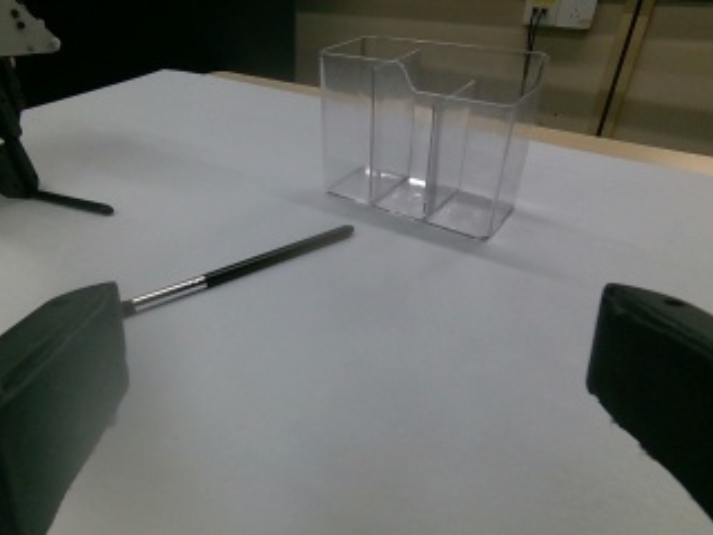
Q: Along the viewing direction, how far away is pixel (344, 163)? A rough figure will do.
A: 34 cm.
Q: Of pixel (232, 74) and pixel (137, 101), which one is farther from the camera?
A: Pixel (232, 74).
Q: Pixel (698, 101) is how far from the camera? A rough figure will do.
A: 127 cm.
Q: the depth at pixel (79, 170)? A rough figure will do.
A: 40 cm.
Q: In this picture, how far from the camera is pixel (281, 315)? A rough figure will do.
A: 25 cm.
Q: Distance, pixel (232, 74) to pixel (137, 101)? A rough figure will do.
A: 21 cm.
